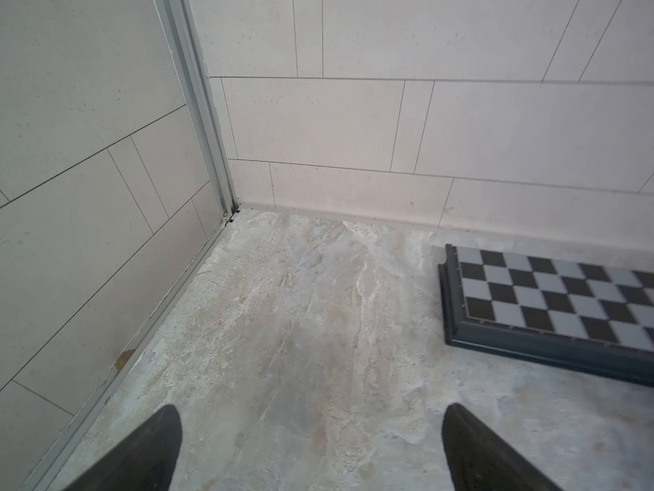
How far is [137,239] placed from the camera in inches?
14.05

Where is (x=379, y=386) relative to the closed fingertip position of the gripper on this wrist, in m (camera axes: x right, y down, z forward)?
(0.057, 0.079, 0.183)

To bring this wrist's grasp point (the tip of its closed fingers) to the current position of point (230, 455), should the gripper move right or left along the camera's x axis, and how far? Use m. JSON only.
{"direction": "left", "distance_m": 0.081}

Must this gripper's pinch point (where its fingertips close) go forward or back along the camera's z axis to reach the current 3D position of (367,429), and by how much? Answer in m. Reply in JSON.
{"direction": "forward", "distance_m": 0.156}

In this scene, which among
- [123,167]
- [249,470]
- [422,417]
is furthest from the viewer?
[123,167]

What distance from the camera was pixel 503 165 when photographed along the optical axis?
1.350 feet

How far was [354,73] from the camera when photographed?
1.241 feet

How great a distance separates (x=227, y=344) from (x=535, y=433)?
31.0 centimetres

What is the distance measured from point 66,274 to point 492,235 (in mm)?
554

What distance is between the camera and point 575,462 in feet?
0.757

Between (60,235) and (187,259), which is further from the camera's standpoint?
(187,259)

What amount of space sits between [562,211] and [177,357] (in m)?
0.567

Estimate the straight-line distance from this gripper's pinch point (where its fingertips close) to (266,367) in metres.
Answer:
0.218

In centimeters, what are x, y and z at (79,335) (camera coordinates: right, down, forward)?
(-27.9, 9.4, 29.3)

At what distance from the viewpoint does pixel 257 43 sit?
378 mm

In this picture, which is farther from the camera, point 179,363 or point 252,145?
point 252,145

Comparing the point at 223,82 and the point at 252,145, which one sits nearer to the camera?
the point at 223,82

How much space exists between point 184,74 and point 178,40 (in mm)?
38

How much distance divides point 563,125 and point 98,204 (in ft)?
1.881

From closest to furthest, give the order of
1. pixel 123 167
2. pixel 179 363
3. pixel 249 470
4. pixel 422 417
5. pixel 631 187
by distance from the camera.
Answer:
pixel 249 470, pixel 422 417, pixel 179 363, pixel 123 167, pixel 631 187

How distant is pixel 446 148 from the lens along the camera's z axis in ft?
1.356

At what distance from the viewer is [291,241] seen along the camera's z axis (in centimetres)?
43.4

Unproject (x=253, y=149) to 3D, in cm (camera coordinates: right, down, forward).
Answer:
(-13.1, -15.5, 47.9)

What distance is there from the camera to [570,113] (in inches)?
14.13

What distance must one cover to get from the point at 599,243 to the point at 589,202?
66 millimetres

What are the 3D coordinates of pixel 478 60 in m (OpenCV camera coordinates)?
(0.181, -0.207, 0.344)

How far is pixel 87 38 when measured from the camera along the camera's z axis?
27.2 centimetres
